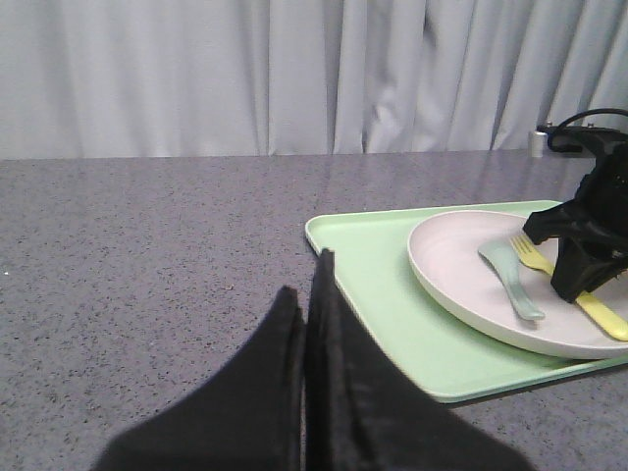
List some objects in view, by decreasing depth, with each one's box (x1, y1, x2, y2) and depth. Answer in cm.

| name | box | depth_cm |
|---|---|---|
| gray curtain | [0, 0, 628, 159] | 62.0 |
| light green spoon | [478, 240, 545, 321] | 47.9 |
| green tray | [305, 201, 628, 402] | 36.2 |

